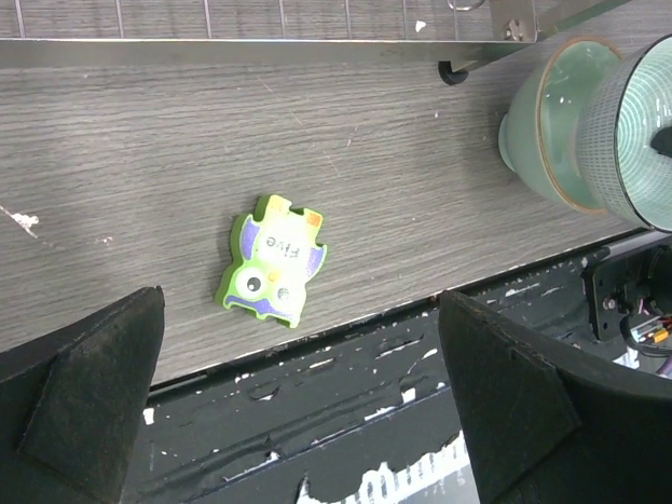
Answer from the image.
**What's the little green toy block's width? Roughly is fine.**
5 centimetres

**For the log: distance between the pale green glazed bowl at (557, 91) and the little green toy block at (277, 253)? Roughly is fine.**
21 centimetres

